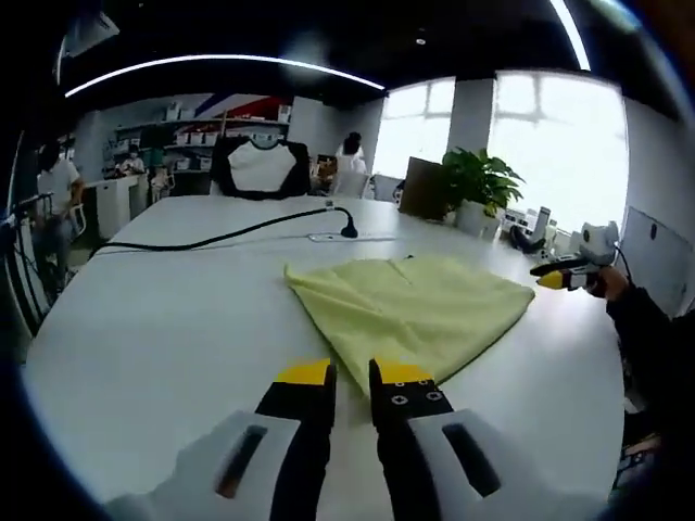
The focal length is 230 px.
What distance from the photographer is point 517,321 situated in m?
0.256

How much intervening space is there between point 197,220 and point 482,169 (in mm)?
1006

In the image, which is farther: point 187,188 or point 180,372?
point 187,188

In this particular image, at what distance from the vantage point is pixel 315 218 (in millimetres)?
605

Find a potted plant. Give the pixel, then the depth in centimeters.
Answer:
(469, 182), 80.0 centimeters

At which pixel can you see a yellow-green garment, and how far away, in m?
[418,313], 0.238 m

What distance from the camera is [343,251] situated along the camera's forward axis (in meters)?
0.401

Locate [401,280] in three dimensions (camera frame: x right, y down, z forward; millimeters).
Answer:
(64, 32, 315)

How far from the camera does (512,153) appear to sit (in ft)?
6.362

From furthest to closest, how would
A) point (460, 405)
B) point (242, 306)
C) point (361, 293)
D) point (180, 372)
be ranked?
point (361, 293) > point (242, 306) > point (460, 405) > point (180, 372)

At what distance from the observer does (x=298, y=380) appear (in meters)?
0.085

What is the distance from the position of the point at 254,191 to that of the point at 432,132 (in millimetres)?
3055

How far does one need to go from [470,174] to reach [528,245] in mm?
379

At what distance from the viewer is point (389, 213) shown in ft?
2.944

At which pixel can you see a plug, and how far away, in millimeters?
(350, 229), 484 millimeters

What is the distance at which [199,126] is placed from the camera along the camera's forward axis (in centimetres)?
335.8

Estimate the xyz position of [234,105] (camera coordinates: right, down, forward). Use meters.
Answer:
(-2.640, -3.303, 3.619)

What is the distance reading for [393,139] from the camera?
366.1cm

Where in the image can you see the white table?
[142,315]

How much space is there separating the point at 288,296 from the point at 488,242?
2.553 ft

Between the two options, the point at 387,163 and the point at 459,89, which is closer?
the point at 459,89
